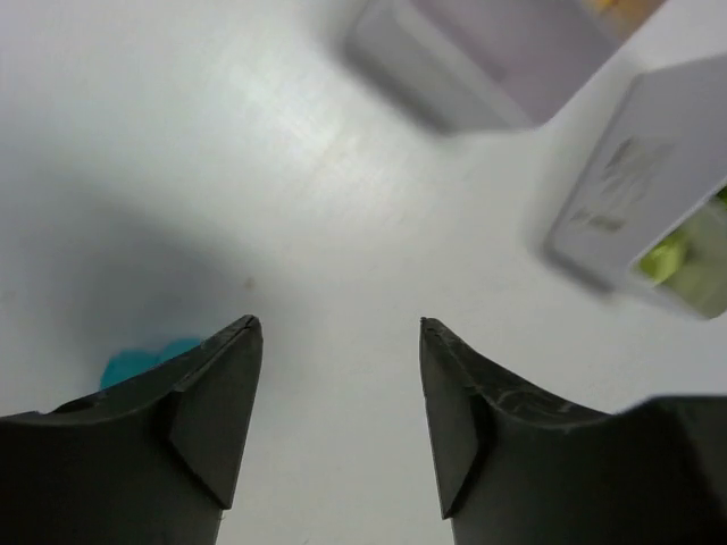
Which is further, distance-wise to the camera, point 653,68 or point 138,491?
point 653,68

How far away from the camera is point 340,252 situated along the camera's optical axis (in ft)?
0.903

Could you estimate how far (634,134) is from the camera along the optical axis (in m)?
0.291

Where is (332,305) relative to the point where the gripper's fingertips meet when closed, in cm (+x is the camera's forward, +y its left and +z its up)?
(13.3, 0.9, -0.2)

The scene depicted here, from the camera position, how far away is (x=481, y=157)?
0.289m

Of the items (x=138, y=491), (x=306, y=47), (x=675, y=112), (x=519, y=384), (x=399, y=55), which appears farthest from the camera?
(x=675, y=112)

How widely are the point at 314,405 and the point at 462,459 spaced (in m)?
0.231

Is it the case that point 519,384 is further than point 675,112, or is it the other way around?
point 675,112

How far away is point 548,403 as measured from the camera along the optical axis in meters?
0.079

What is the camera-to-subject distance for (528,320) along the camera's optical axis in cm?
33.4

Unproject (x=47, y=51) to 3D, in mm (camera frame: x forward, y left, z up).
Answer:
(206, 144, 105)

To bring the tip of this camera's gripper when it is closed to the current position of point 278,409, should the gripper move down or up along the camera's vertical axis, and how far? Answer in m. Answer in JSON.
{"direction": "down", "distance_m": 0.069}

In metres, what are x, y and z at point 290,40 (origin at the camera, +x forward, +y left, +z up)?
(0.237, 0.035, 0.127)

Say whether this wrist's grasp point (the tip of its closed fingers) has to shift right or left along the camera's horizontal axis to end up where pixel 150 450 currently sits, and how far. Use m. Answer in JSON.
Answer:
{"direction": "left", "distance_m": 0.025}

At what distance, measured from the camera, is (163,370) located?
0.315 ft

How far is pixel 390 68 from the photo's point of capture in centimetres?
23.7

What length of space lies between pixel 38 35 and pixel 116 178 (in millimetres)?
70

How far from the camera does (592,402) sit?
1.238 ft

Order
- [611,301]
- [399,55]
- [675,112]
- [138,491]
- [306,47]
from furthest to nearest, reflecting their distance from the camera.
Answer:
[611,301], [675,112], [306,47], [399,55], [138,491]

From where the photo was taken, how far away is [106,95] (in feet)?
0.714

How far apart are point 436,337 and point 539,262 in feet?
0.753

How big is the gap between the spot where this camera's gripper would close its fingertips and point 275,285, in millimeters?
126

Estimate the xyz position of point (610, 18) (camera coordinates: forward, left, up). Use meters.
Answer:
(0.208, -0.121, 0.122)

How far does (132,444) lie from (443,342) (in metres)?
0.080

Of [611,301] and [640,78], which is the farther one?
[611,301]

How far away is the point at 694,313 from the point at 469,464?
0.308 m

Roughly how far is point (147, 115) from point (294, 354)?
0.521 feet
